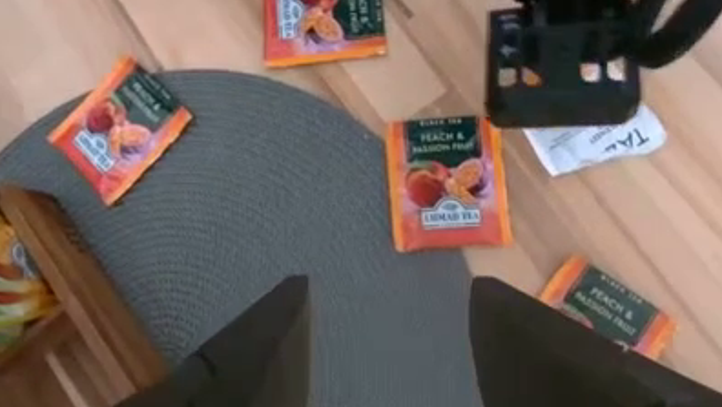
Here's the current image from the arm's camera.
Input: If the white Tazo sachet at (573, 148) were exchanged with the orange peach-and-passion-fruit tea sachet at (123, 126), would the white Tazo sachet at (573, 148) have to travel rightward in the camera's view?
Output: No
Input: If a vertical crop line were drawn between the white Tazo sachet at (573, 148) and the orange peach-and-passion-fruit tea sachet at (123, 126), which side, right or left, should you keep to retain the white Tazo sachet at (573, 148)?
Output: Right
